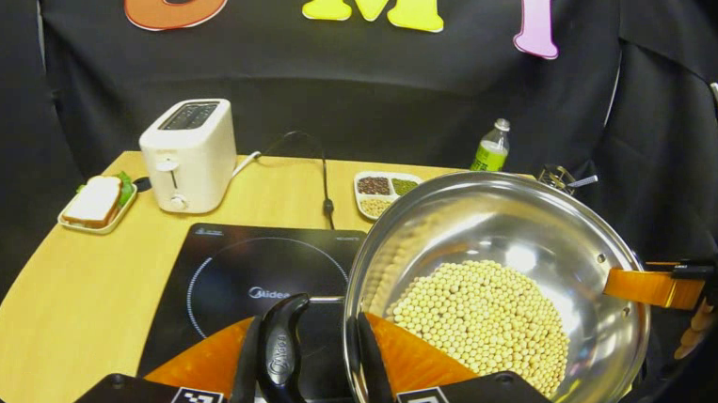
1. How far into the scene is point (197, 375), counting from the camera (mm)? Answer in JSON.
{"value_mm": 77}
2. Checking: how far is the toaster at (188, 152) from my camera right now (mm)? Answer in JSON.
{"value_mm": 377}
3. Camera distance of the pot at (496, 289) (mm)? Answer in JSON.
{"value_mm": 220}
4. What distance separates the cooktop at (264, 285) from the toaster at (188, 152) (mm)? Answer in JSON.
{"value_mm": 241}
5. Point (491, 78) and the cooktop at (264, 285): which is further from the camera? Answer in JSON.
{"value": "point (491, 78)"}
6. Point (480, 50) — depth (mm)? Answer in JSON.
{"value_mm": 629}
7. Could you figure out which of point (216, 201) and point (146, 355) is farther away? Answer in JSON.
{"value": "point (216, 201)"}
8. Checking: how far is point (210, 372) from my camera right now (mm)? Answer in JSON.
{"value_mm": 80}
